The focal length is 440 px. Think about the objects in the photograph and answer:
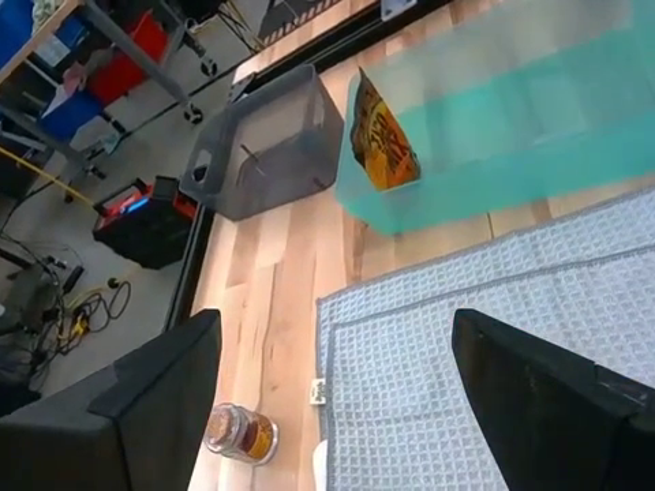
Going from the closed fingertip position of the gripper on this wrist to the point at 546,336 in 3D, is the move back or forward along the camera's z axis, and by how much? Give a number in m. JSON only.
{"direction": "forward", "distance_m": 0.191}

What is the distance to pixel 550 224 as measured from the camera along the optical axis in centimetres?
34.5

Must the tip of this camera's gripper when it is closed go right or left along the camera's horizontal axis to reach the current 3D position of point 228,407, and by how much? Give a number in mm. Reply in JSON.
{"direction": "left", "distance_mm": 84}

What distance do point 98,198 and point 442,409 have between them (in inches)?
143.74

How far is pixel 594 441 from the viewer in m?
0.065

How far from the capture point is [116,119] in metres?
4.034

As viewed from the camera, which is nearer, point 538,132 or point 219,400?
point 538,132

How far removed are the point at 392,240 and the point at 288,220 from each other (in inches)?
5.95

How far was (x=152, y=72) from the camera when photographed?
9.129 ft

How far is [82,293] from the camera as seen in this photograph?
8.800ft

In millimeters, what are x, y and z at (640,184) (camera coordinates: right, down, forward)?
(221, -43, 325)

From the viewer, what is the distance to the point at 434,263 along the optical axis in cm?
38.2

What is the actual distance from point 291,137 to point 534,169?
1.146 ft

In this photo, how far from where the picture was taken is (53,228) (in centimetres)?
362.1

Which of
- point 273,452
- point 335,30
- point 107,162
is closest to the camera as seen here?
point 273,452

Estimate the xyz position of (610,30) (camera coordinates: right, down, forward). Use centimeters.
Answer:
(25.2, -19.2, 40.9)

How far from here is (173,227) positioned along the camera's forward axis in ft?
6.630

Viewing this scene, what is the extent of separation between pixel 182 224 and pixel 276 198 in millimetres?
1600

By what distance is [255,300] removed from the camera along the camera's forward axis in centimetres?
48.4

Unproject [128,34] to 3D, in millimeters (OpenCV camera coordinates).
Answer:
(-1291, -1371, 2788)

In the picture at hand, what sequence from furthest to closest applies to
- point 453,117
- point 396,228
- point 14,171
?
point 14,171, point 453,117, point 396,228

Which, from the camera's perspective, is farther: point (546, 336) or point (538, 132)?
point (538, 132)

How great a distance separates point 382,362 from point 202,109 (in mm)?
3083

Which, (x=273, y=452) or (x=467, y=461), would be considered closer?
(x=467, y=461)

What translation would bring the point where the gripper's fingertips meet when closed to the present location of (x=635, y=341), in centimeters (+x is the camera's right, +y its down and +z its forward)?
(18.1, 3.8, 16.5)

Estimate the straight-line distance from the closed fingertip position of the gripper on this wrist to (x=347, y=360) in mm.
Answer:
277

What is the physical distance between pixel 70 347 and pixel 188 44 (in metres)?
2.346
